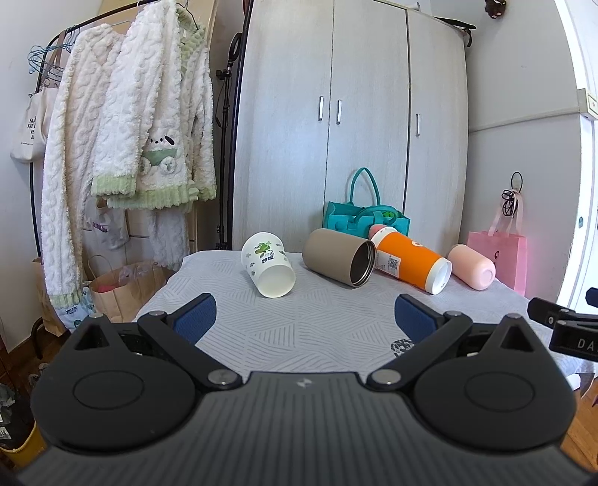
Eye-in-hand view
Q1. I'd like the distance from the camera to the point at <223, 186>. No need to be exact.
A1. 1.08 meters.

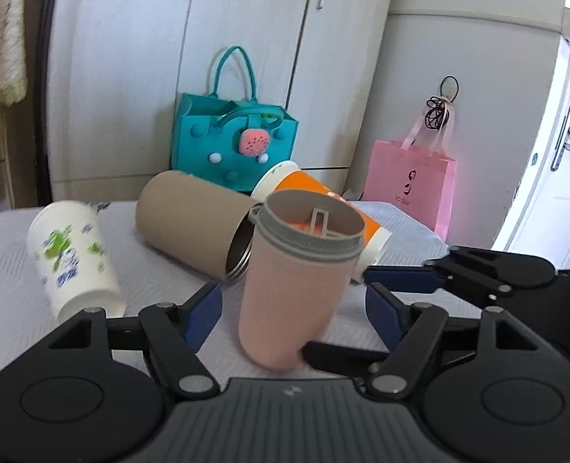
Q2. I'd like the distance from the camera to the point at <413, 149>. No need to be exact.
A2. 0.92 meters.

